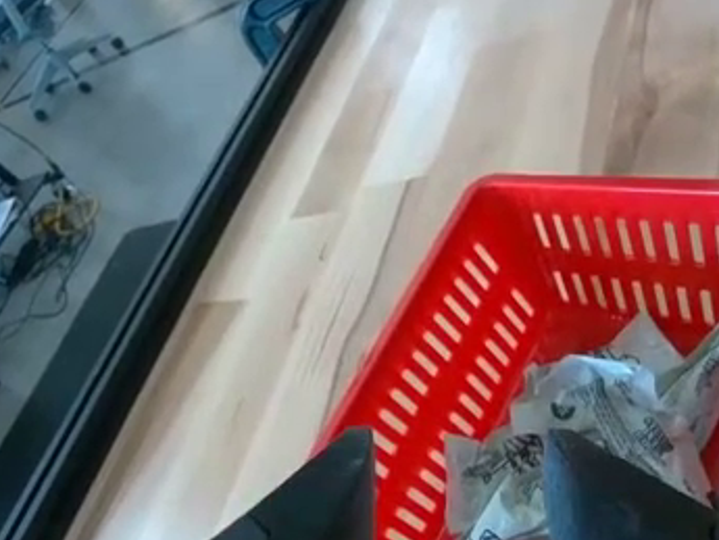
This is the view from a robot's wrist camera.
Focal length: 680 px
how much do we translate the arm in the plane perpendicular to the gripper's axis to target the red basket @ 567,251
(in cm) 4.3 to the right, then 0.8 up
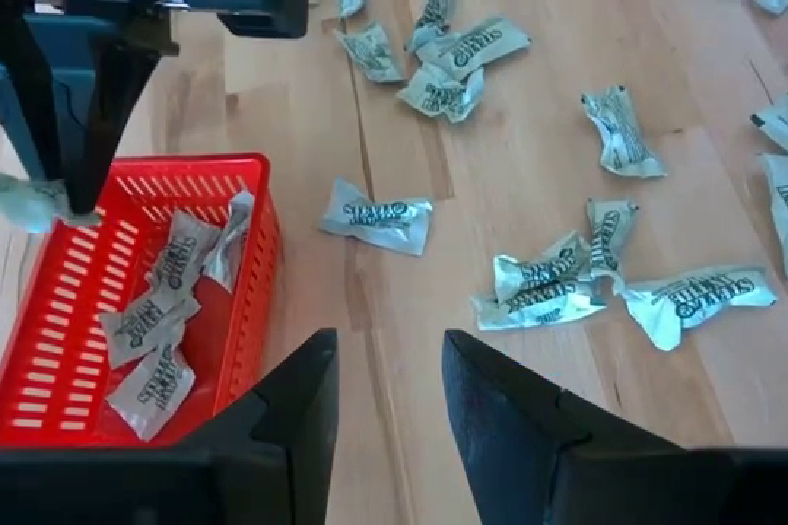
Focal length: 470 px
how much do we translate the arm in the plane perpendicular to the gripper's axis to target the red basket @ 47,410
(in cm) 15.7 to the left, then 8.8 down
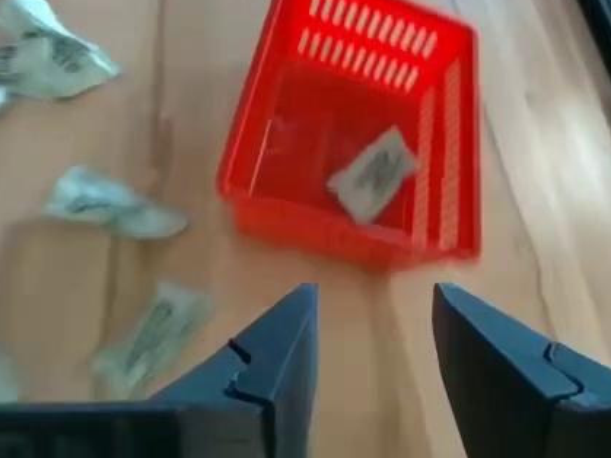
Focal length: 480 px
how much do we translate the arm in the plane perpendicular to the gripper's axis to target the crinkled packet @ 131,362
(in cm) 9.5 to the left, then 6.2 down
